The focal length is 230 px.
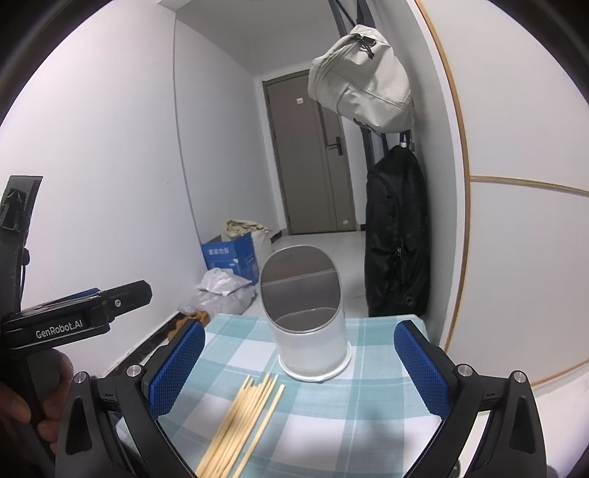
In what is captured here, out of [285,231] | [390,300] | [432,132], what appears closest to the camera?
[432,132]

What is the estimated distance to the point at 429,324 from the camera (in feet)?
1.469

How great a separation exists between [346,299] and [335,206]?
1.519 m

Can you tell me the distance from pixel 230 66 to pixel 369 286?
2.445 m

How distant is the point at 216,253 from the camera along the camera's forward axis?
1429mm

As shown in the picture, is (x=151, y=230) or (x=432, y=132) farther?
(x=151, y=230)

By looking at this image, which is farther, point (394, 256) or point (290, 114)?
point (290, 114)

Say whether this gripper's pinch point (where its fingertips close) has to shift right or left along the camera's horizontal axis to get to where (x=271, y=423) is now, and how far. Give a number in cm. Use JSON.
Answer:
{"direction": "left", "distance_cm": 3.9}

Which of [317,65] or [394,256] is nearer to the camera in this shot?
[317,65]

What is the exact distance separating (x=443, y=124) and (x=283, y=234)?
2587mm

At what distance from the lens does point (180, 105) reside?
1161 mm

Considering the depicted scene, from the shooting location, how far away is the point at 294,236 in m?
2.678

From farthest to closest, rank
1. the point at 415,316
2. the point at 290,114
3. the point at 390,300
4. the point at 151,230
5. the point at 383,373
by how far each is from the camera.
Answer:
the point at 290,114, the point at 151,230, the point at 390,300, the point at 415,316, the point at 383,373

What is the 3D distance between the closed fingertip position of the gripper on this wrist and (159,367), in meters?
0.084

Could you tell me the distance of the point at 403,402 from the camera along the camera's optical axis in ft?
0.728

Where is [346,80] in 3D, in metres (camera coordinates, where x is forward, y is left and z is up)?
(0.337, -0.087, 0.338)

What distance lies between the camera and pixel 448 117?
225 mm

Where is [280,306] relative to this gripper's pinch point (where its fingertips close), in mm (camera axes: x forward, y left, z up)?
(176, 30, -33)

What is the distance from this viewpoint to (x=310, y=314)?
0.282m

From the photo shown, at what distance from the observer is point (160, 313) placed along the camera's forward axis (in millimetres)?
1083

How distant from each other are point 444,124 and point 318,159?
7.515 feet

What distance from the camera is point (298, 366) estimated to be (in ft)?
0.940

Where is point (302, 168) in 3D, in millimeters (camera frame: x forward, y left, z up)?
(2462, -10, 986)

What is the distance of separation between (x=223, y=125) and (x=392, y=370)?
6.776 feet

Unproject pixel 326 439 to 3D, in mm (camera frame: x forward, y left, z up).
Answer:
(199, -29, -214)

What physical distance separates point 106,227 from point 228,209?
1076mm

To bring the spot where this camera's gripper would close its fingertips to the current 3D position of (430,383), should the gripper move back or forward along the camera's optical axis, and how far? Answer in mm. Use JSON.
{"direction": "back", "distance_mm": 64}
